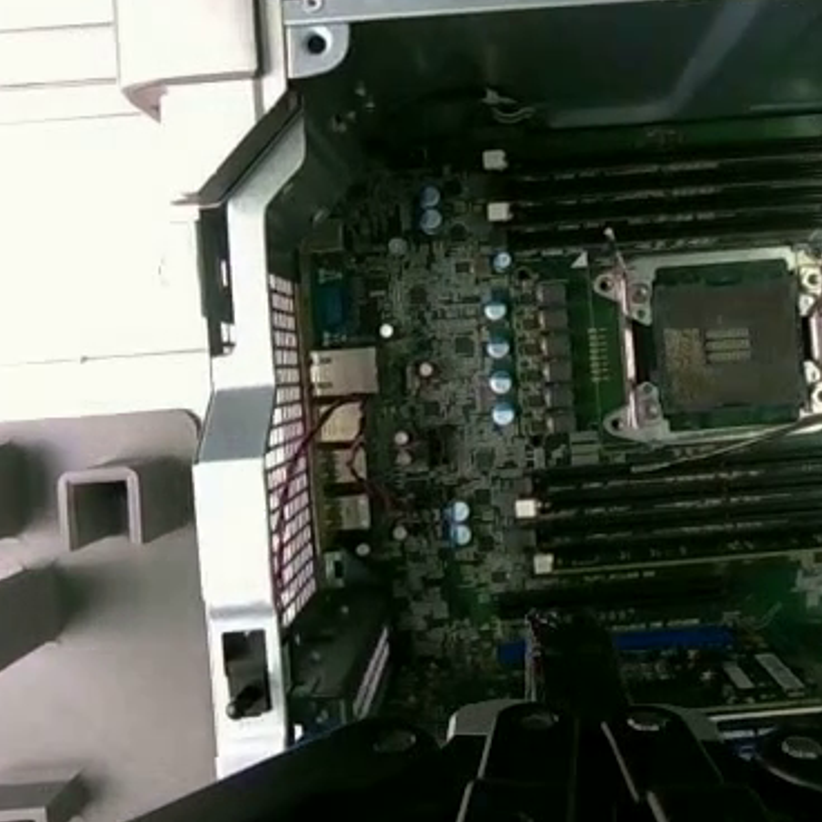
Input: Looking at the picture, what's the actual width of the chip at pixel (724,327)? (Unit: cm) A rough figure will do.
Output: 6
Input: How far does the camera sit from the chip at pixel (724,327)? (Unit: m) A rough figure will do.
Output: 0.35
